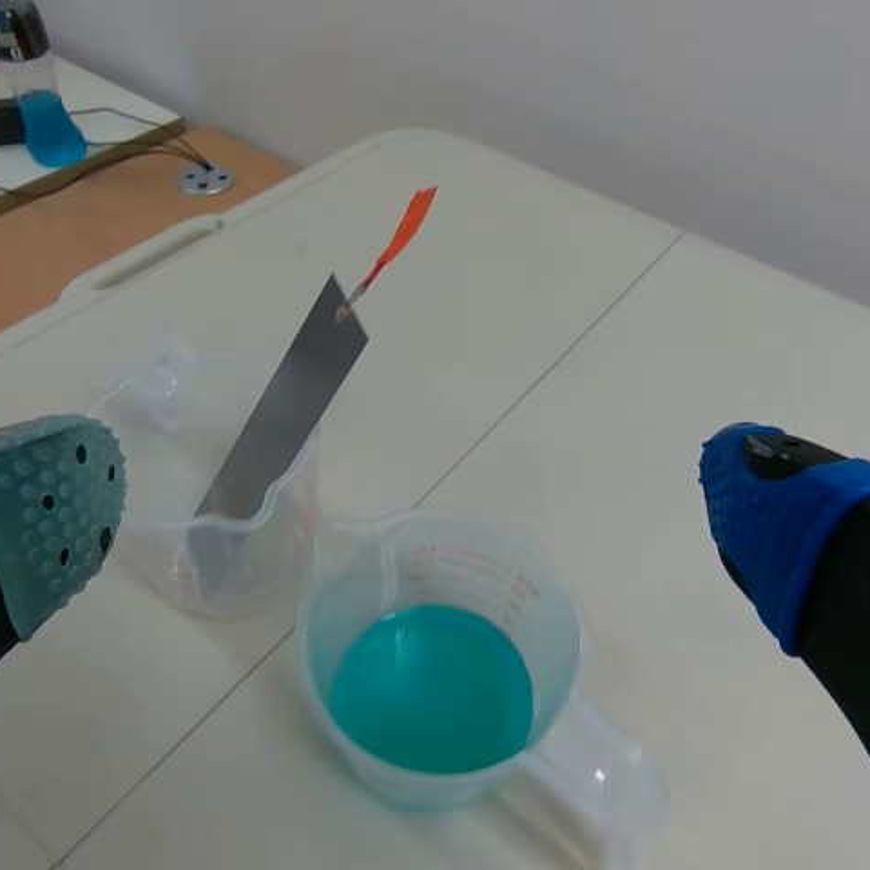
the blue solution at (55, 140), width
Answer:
0.062 m.
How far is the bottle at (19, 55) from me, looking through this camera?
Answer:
0.809 m.
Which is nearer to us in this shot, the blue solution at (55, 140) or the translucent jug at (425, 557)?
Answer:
The translucent jug.
